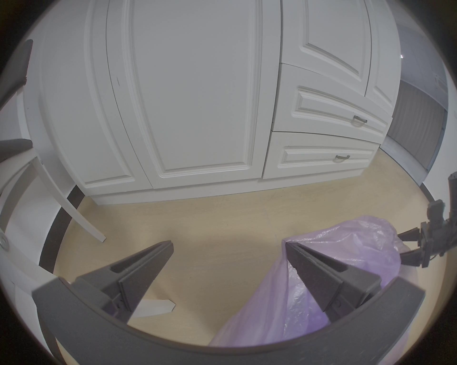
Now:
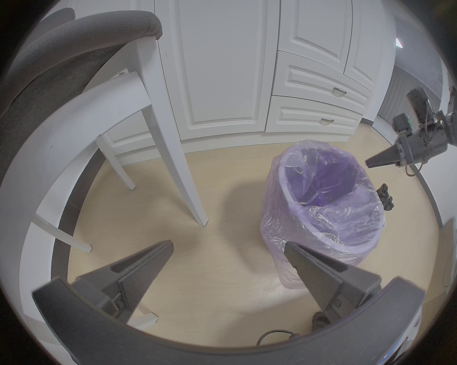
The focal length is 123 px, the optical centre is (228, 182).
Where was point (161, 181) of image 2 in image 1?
[131, 238]
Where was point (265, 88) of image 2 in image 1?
[262, 122]
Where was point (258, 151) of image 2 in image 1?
[252, 202]
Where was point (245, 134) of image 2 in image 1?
[237, 181]
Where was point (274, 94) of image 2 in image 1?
[276, 130]
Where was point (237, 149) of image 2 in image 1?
[226, 199]
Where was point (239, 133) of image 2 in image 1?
[227, 180]
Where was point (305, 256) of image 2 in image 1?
on the gripper
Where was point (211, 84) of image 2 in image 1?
[181, 120]
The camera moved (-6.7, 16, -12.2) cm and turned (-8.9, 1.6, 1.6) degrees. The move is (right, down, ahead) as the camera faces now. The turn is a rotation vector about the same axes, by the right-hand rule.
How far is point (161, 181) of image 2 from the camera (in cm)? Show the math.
Same point in image 1: (131, 238)
Lens distortion: too large to triangulate
Estimated depth ~ 49.0 cm
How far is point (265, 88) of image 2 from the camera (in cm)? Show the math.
Same point in image 1: (262, 122)
Lens distortion: too large to triangulate
Estimated depth ~ 40.5 cm
